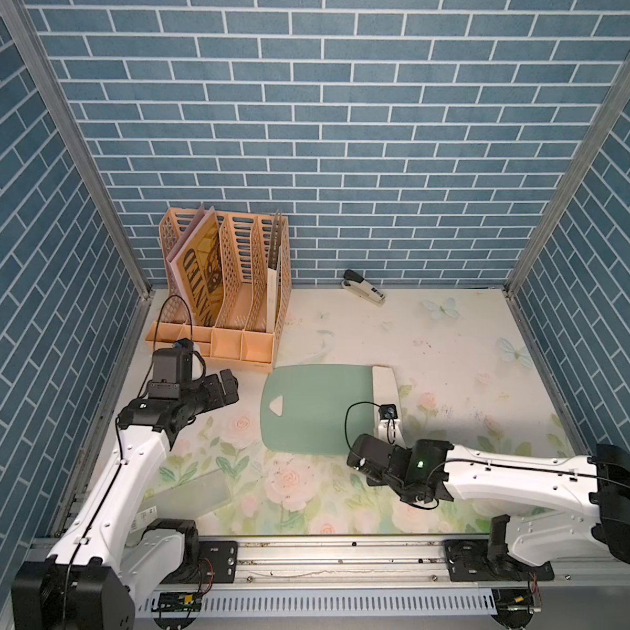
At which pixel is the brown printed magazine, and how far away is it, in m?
(196, 262), 0.954 m
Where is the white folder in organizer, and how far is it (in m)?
(271, 272), 0.852 m
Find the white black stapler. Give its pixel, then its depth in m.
(352, 281), 1.197 m
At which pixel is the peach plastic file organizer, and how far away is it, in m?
(238, 335), 0.998 m
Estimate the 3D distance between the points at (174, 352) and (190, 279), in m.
0.357
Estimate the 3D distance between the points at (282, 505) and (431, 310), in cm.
70.8
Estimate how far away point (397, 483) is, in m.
0.624
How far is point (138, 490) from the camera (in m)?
0.487
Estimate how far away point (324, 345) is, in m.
1.095
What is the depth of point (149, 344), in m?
1.001
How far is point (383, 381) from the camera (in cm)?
96.2
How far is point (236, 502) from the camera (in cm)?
82.6
